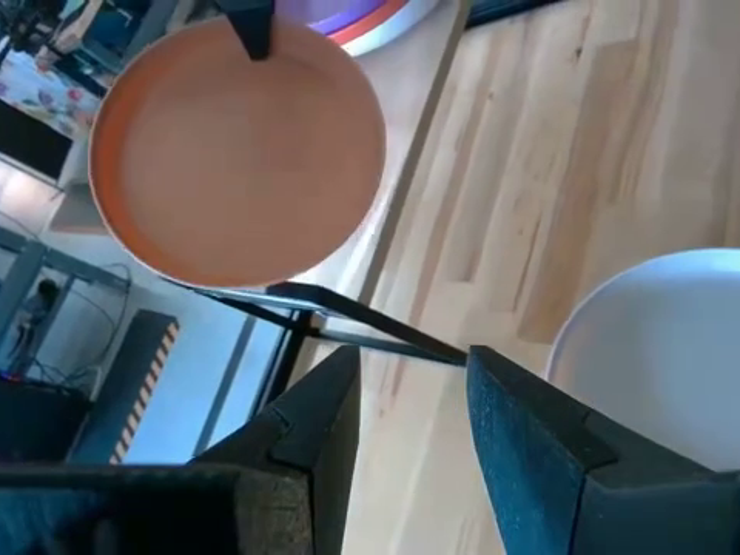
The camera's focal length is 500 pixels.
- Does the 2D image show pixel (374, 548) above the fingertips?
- No.
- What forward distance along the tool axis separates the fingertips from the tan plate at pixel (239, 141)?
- Around 25 centimeters.
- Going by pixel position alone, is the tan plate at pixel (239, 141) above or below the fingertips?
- Above.
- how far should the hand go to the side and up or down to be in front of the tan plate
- 10 centimeters to the left, 3 centimeters up.
